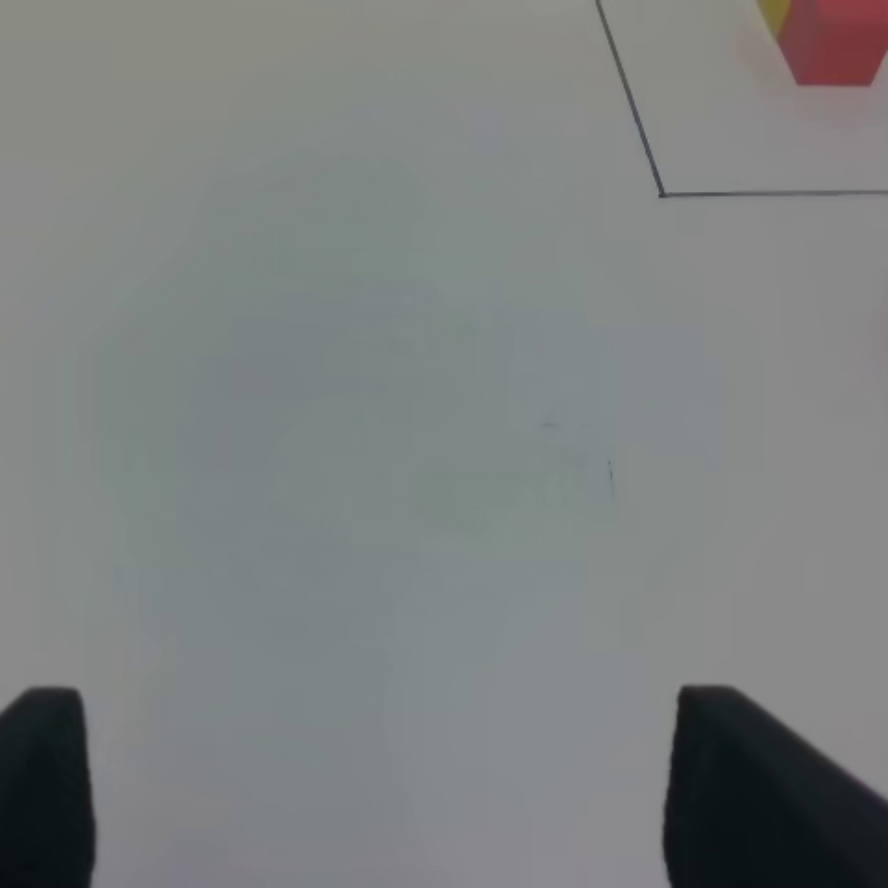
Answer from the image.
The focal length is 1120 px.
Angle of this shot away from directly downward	36°
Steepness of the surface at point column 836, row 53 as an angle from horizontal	82°
